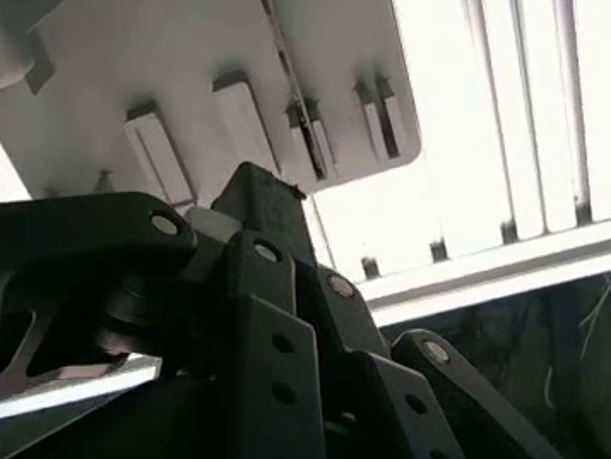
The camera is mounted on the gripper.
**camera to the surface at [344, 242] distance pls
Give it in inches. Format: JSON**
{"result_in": 15.6}

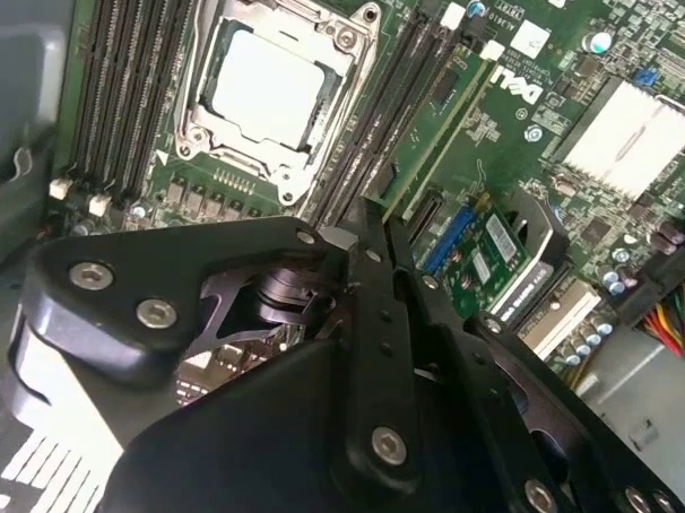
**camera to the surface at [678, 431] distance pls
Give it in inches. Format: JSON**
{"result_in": 8.4}

